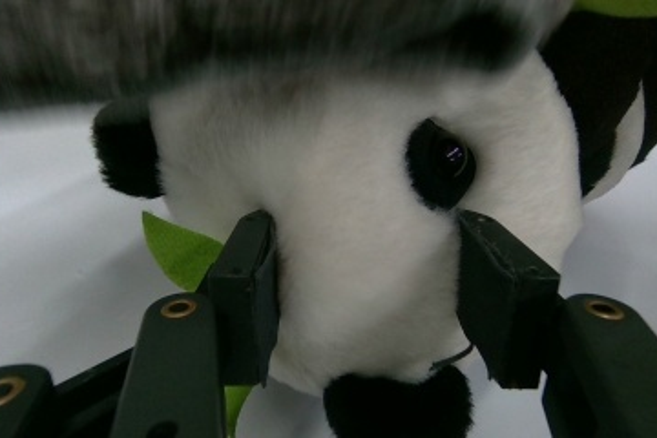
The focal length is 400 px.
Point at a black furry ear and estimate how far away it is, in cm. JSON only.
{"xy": [125, 141], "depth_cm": 10.9}
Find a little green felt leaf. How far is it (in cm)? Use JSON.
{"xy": [183, 250], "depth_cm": 11.2}
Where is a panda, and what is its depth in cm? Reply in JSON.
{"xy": [365, 150], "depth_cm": 7.8}
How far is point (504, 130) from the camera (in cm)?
8.4
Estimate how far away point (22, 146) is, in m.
0.17
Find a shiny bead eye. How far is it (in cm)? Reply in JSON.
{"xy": [438, 156], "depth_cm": 8.2}
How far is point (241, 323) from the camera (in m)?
0.06
